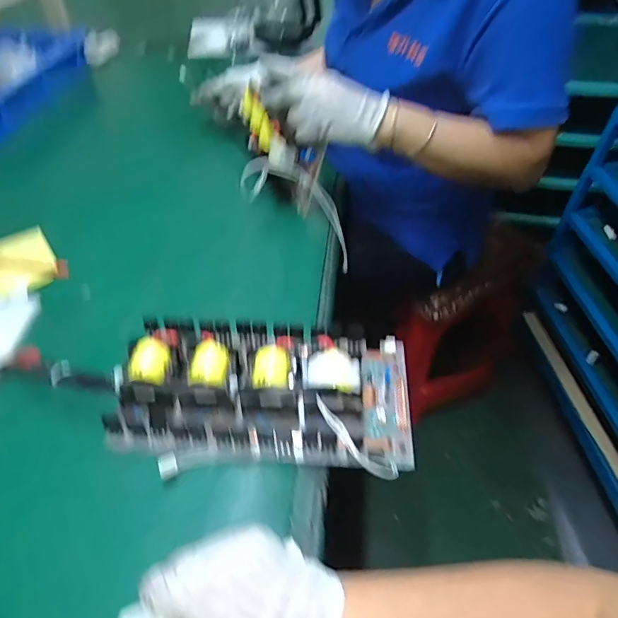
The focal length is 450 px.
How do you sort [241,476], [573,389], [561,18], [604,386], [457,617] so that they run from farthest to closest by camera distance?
[573,389] → [604,386] → [561,18] → [241,476] → [457,617]

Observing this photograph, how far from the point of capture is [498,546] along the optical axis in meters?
1.038

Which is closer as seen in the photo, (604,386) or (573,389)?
(604,386)

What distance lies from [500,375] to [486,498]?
34.8 cm

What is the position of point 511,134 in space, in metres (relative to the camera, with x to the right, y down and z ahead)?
(0.258, -0.222, 0.572)

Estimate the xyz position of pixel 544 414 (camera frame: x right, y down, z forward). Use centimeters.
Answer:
(62.6, 28.2, 119.9)

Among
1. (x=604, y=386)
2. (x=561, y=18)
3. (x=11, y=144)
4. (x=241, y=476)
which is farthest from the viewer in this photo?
(x=604, y=386)

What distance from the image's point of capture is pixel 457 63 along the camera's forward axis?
576 millimetres

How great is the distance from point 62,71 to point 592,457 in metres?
1.495

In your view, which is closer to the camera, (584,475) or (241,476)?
(241,476)

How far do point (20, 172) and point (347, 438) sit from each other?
91.2 centimetres

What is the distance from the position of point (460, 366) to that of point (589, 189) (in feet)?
1.795

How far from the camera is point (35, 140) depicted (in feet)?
3.093

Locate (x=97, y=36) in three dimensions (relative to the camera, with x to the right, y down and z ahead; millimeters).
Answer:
(-576, -741, 1224)

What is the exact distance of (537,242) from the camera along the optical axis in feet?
3.632

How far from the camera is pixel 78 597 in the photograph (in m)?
0.342

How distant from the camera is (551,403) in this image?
1.207 m

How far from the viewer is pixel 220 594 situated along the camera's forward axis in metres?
0.293

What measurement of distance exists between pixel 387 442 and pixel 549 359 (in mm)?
1031

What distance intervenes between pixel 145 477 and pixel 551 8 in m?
0.646

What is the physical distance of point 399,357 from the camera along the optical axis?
0.485 meters

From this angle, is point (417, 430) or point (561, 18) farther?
point (417, 430)

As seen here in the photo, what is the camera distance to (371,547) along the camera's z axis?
994 mm
